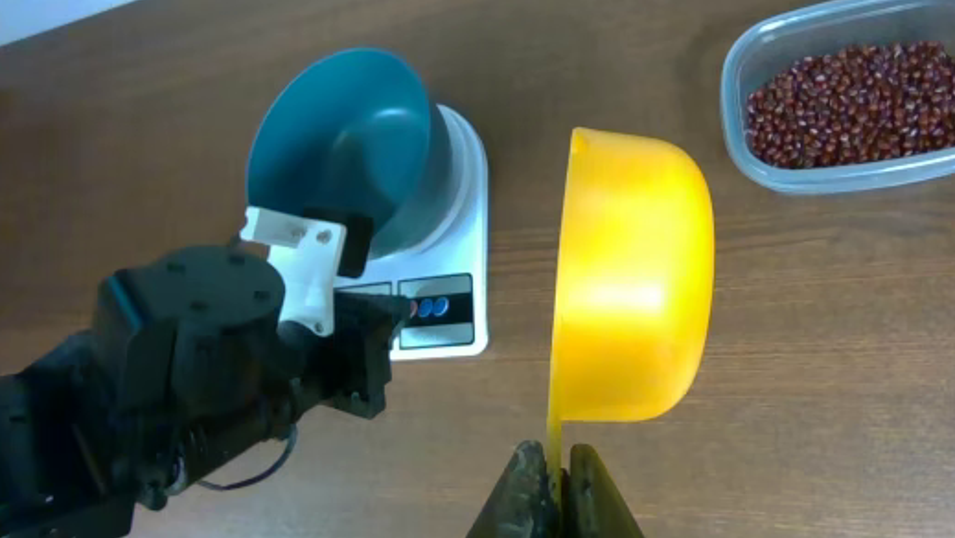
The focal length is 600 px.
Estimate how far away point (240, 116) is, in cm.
64.1
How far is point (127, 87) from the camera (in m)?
0.726
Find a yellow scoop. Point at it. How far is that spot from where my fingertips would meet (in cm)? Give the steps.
Where the fingertips would meet: at (562, 473), depth ~ 9.5 cm
Yellow scoop: at (635, 223), depth ~ 10.0 cm
Ahead = object depth - fingertip depth = 10.0 - 9.5 = 0.5 cm
Right of the fingertips ~ 1.2 cm
Down from the fingertips ~ -4.0 cm
Distance = sqrt(ahead**2 + right**2 + down**2) = sqrt(0.5**2 + 1.2**2 + (-4.0)**2) = 4.2 cm
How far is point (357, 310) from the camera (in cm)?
37.6
